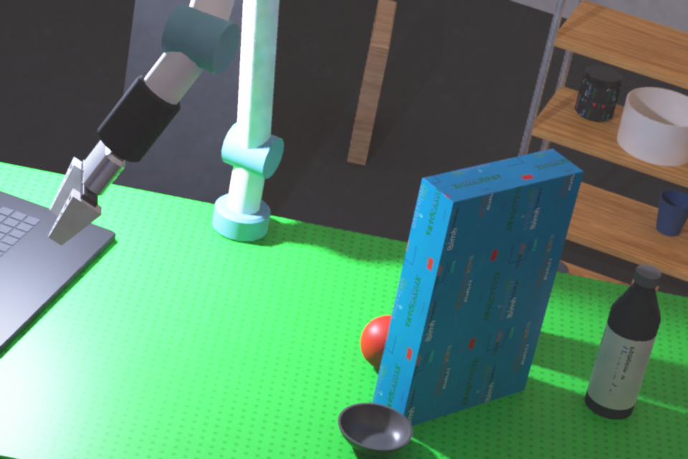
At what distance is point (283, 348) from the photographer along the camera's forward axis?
7.675 feet

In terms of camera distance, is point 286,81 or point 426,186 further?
point 286,81

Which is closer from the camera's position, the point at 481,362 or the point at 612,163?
the point at 481,362

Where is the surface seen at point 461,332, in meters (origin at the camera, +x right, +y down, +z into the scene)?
(0.134, 0.118, 2.211)

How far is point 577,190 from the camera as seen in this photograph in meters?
2.20

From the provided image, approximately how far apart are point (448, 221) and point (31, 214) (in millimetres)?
640

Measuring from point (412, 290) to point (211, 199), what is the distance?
6.064 feet

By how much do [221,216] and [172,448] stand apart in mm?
460

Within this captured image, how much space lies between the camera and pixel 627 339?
7.455 ft

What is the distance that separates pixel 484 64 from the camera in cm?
530.1

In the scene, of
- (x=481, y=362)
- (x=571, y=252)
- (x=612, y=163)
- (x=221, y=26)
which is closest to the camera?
(x=221, y=26)

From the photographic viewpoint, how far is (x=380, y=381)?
2.25m

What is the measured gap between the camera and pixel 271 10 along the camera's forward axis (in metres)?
2.33

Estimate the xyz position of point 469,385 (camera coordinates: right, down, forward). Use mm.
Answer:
(148, 183, 2276)

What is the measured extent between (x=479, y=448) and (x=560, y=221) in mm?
278

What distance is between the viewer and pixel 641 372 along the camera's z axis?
7.564ft

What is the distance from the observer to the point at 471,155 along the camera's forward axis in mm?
4836

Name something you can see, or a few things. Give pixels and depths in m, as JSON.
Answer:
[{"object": "bottle", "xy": [626, 348], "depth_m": 2.278}, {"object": "bowl", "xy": [375, 428], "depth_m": 2.226}]
